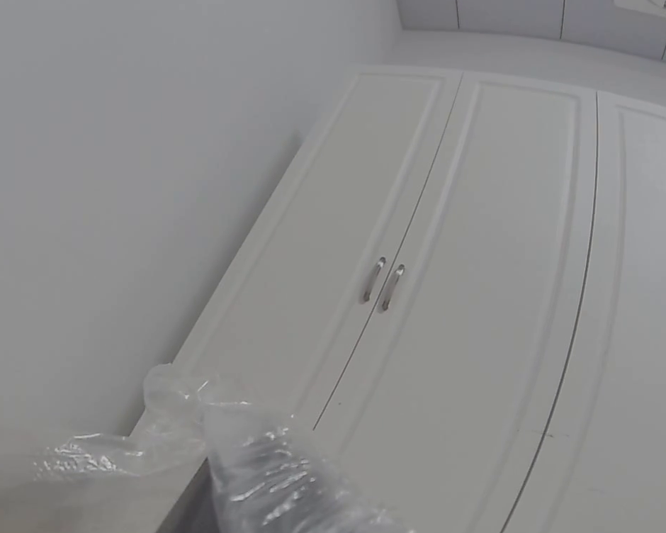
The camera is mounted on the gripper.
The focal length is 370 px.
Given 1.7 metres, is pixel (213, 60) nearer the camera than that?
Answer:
yes
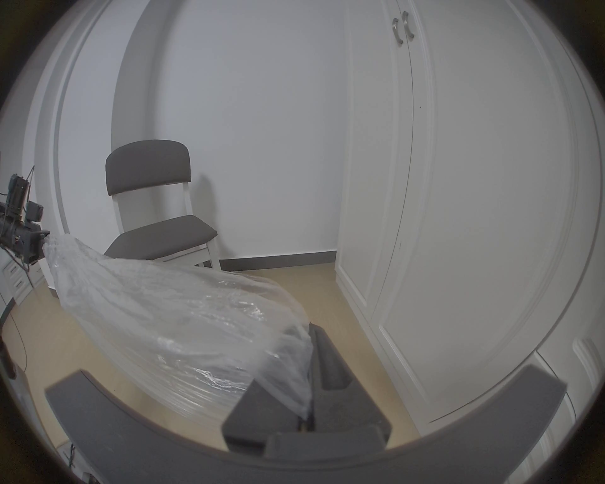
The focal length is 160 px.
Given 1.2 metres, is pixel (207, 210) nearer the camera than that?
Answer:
yes
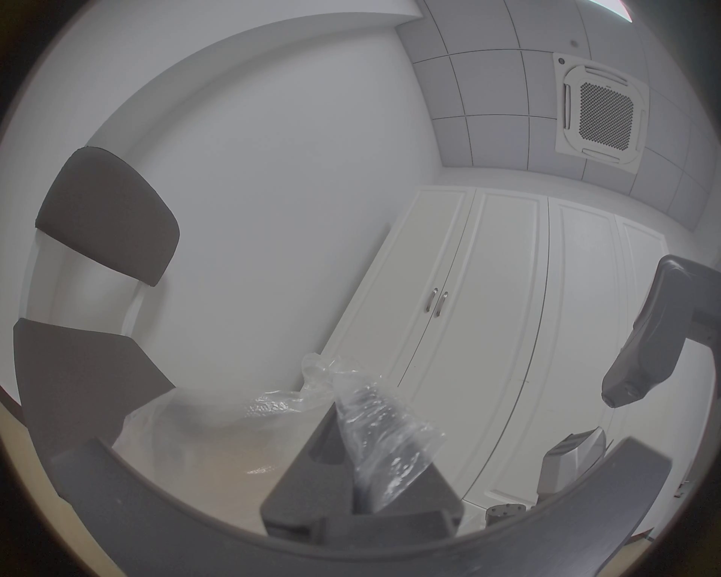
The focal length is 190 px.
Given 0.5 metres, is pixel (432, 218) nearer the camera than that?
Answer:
no
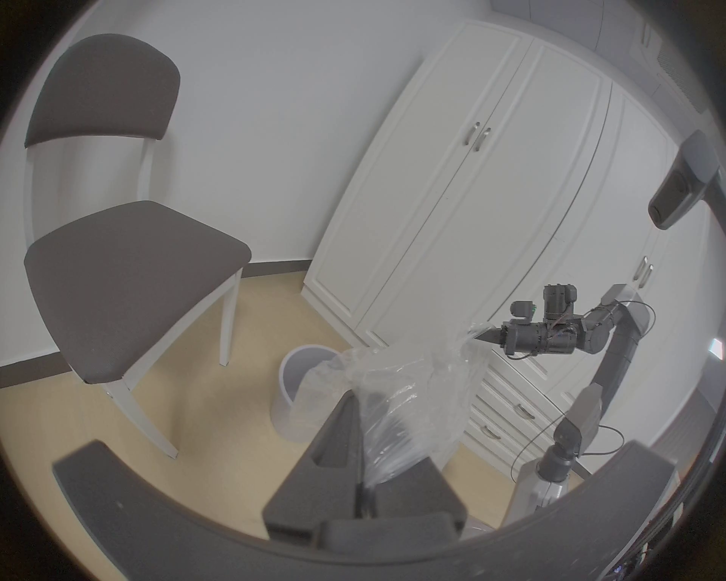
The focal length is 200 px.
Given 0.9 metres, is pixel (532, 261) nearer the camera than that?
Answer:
yes
